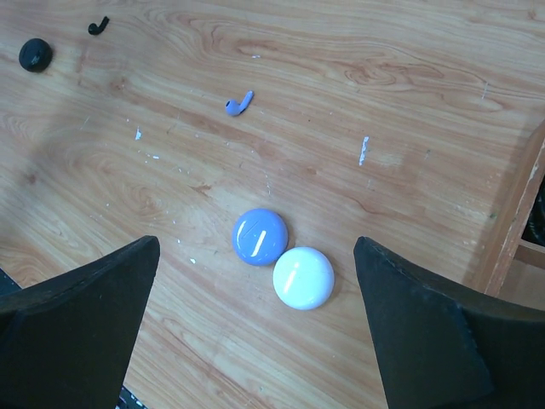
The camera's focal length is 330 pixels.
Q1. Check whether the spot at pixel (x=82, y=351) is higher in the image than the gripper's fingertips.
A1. No.

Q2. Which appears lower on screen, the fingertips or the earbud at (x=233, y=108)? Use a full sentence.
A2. The fingertips are lower in the image.

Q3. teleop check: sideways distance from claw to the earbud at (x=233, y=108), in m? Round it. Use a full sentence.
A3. Taken left-right from the claw, the earbud at (x=233, y=108) is located 0.03 m left.

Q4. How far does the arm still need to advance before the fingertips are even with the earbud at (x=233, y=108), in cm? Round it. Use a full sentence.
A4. The axial distance from the jaws to the earbud at (x=233, y=108) is 20 cm.

